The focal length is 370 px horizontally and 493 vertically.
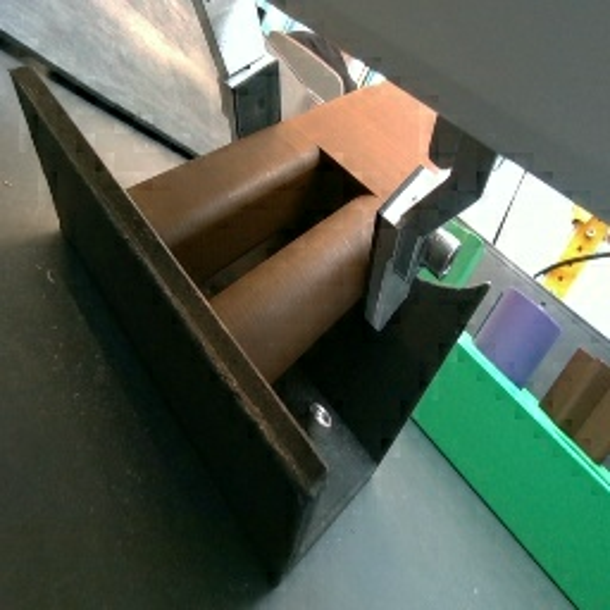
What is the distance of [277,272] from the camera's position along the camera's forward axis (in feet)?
0.34

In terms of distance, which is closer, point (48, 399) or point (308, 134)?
point (48, 399)

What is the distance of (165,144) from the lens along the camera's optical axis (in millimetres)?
356

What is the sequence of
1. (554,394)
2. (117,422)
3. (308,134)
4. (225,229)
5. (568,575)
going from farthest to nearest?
(554,394) > (568,575) > (308,134) > (225,229) > (117,422)

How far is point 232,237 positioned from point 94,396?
53mm

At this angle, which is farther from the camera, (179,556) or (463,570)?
(463,570)

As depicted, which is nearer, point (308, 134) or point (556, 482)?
point (308, 134)

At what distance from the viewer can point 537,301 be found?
1.664 feet

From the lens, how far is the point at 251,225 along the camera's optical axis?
0.410 feet

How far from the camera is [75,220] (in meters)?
0.11

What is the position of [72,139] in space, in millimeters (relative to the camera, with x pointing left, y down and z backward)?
(58, -32, -94)

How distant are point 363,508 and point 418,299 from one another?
0.06 m

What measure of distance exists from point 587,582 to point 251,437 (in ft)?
0.77

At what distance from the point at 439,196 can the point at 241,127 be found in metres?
0.07

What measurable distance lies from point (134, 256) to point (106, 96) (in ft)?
0.87

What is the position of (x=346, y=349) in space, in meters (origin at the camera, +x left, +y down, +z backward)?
(-0.021, 0.014, -0.158)

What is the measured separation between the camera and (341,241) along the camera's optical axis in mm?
115

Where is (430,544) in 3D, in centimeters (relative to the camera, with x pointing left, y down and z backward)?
(-5.4, 7.3, -15.0)

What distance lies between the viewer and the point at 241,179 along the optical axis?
11.9 centimetres

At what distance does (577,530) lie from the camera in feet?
0.67

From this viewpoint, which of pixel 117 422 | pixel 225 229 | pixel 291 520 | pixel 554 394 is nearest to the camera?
pixel 291 520

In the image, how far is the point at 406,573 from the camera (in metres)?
0.12

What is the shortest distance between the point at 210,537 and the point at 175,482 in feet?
0.04
